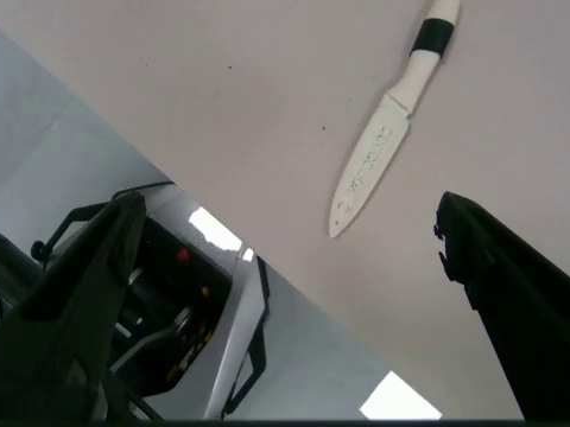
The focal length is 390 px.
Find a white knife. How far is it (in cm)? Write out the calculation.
Position in the image: (386, 128)
Endpoints: (378, 109), (408, 125)
Size in pixels = sqrt((408 - 378)^2 + (125 - 109)^2) = 34 px
True size: about 2.4 cm
Depth = focal length * true size / size in pixels = 390 * 2.4 / 34 = 27.5 cm
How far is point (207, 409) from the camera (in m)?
0.823
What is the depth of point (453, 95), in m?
0.273
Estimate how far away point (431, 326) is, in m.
0.262
